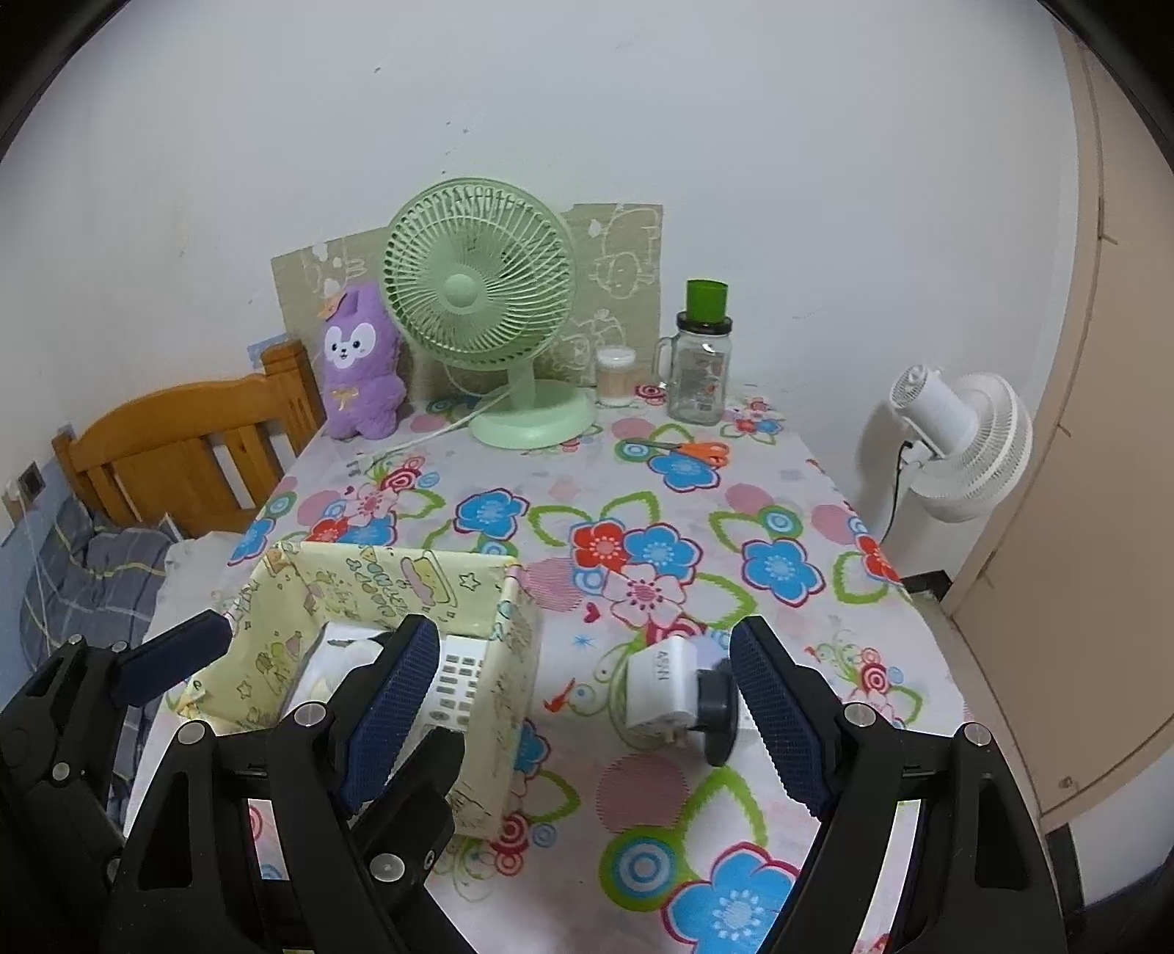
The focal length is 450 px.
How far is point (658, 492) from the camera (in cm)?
47.1
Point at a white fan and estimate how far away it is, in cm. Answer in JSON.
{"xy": [954, 441], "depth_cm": 55.5}
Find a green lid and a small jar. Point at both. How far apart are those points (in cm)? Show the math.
Green lid: pixel (706, 301), depth ~ 48.6 cm
Small jar: pixel (615, 375), depth ~ 60.3 cm
Difference across the image ~ 12.1 cm
Depth difference = 60.3 - 48.6 = 11.7 cm
Total distance = sqrt(difference across the image**2 + depth difference**2) = sqrt(12.1**2 + 11.7**2) = 16.8 cm
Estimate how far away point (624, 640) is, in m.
0.330
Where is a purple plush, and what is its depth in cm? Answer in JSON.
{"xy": [364, 368], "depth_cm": 53.9}
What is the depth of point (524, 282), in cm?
38.8
